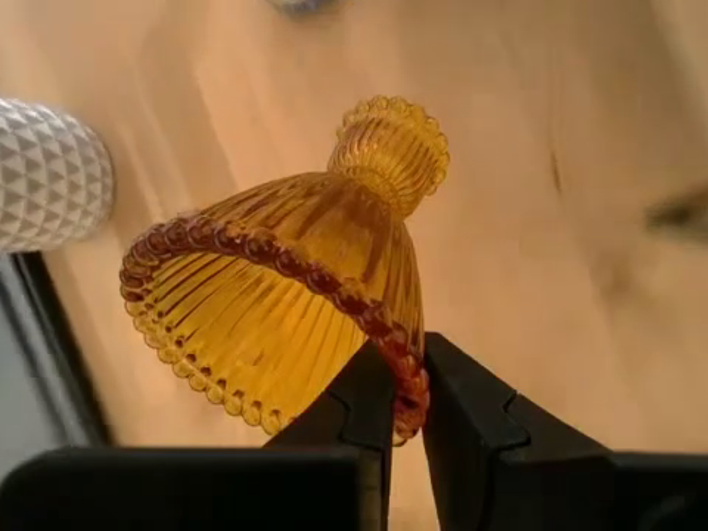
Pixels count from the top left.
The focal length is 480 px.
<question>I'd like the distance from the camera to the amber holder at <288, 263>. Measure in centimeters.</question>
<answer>8.2 centimeters</answer>
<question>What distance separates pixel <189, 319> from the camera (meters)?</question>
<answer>0.122 meters</answer>
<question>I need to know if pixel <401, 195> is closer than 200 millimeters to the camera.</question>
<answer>Yep</answer>
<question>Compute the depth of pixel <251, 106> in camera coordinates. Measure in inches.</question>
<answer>15.6 inches</answer>
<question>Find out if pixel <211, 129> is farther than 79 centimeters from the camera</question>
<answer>Nope</answer>
